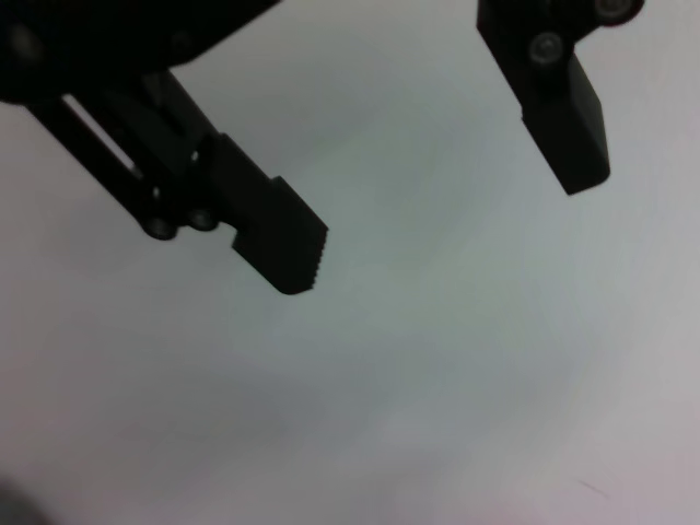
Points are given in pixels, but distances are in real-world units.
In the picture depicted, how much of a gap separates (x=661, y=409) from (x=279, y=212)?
123 millimetres

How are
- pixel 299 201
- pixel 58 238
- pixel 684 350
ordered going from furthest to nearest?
pixel 58 238, pixel 684 350, pixel 299 201

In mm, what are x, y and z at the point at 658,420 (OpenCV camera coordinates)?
(86, 42, 184)

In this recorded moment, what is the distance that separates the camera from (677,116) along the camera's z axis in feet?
0.612

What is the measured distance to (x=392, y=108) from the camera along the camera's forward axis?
0.198 metres

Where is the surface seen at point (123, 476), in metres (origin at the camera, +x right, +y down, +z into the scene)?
(-0.067, 0.064, 0.204)

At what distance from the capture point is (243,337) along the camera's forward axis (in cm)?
20.1

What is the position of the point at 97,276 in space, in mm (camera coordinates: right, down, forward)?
(-76, 3, 209)

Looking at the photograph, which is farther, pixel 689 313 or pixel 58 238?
pixel 58 238

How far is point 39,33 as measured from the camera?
90mm

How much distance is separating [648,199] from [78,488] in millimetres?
188

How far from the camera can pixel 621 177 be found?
7.40 inches

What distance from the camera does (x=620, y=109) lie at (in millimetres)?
189

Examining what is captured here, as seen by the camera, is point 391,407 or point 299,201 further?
point 391,407

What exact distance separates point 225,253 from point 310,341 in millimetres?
37

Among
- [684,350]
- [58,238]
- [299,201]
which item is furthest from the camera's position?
[58,238]

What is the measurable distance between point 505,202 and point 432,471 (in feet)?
0.263

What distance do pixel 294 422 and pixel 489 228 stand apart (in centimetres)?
8.1

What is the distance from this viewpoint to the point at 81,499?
20.6 cm

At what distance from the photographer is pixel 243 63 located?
20.5cm

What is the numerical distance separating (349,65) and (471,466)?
12.3 cm

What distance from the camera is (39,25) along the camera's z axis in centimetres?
8.9
